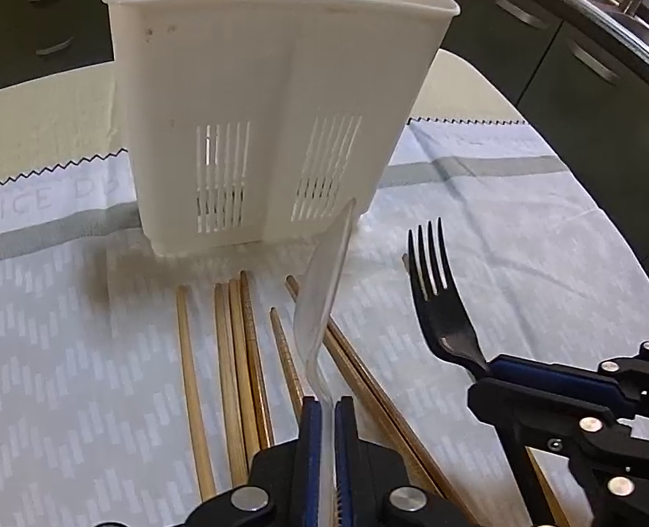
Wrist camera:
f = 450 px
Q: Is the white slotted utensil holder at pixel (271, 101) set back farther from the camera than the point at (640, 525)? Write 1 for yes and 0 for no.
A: 1
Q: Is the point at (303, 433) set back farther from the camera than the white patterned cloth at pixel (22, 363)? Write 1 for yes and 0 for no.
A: 0
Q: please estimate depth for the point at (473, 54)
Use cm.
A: 85.4
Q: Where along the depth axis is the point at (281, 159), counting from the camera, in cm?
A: 21.2
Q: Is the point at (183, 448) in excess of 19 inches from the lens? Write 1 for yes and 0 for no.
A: 0
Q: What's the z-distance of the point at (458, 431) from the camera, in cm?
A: 22.3
